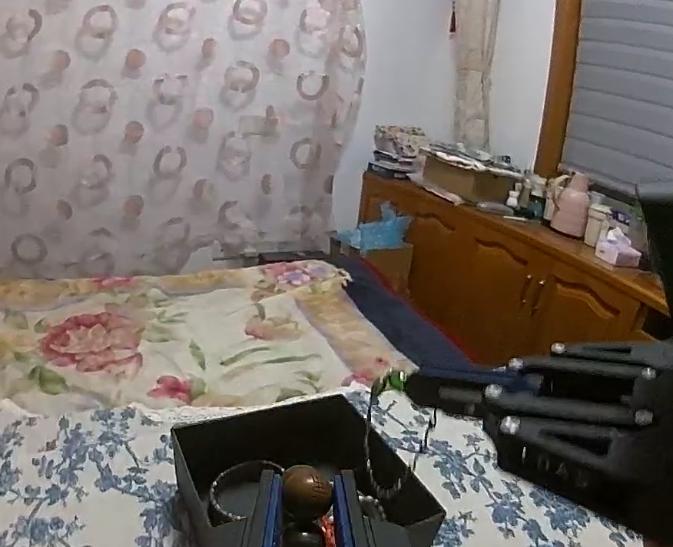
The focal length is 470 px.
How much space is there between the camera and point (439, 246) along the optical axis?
1.944 m

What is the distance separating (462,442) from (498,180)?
64.34 inches

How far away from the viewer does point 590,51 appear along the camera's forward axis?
1.704 meters

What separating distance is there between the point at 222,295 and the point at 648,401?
123.4cm

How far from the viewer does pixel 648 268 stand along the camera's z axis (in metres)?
1.405

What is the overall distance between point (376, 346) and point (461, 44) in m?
1.713

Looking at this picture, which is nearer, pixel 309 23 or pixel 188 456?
pixel 188 456

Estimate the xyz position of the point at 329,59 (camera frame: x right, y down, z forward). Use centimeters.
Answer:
(-1.8, -102.1, 208.1)

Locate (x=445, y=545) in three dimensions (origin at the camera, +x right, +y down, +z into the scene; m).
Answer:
(0.078, 0.181, 0.279)

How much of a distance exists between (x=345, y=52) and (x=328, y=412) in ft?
6.962

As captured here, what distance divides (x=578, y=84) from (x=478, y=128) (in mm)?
548

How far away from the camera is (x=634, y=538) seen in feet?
0.944

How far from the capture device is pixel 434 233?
1.966 metres

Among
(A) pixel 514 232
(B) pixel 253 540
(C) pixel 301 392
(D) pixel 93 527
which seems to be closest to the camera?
(B) pixel 253 540

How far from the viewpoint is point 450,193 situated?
1.918 m

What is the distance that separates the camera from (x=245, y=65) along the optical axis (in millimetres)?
1931

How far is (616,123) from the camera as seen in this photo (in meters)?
1.657

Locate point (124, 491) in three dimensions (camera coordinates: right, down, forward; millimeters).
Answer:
(-150, 149, 283)

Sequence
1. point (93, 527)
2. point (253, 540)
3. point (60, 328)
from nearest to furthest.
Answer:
point (253, 540) < point (93, 527) < point (60, 328)

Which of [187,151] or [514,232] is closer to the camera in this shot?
[514,232]

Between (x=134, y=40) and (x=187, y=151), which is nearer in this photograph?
(x=134, y=40)

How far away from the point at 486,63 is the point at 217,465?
2277 millimetres

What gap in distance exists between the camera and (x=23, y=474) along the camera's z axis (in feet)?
0.902
